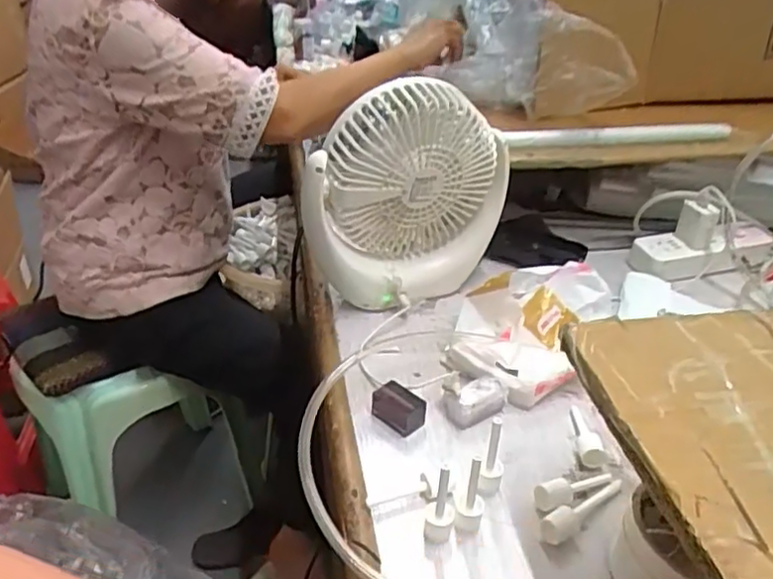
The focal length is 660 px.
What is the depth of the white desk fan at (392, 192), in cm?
62.5
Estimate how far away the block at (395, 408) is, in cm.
51.9
